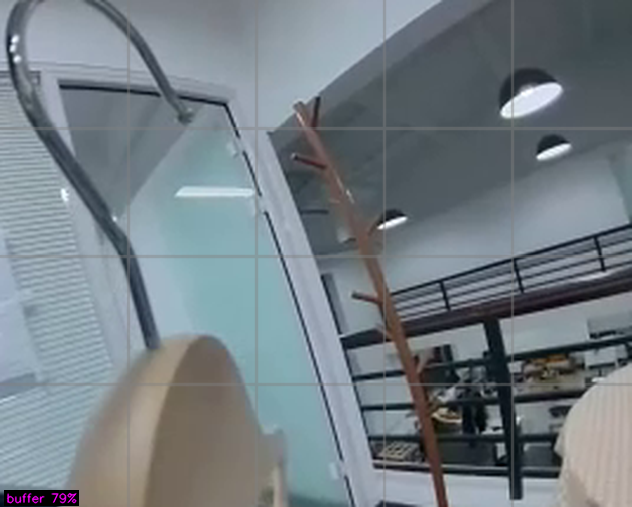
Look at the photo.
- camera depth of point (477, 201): 22.9 feet
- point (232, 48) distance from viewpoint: 7.0 feet
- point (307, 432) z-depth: 5.8 feet
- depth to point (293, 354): 5.9 feet
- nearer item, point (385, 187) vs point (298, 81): point (298, 81)
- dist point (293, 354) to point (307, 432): 1.4 feet
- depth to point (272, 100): 6.6 feet
